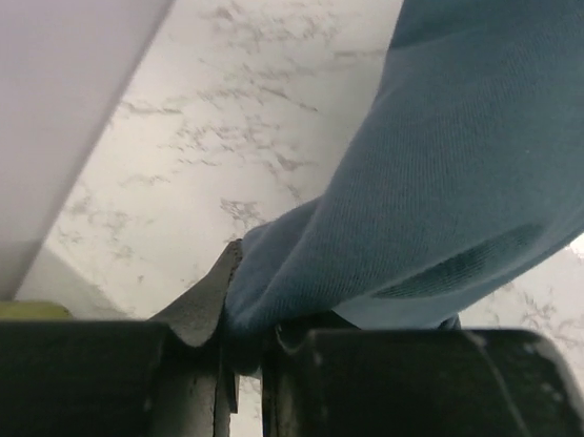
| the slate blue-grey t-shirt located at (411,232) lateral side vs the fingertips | Right |
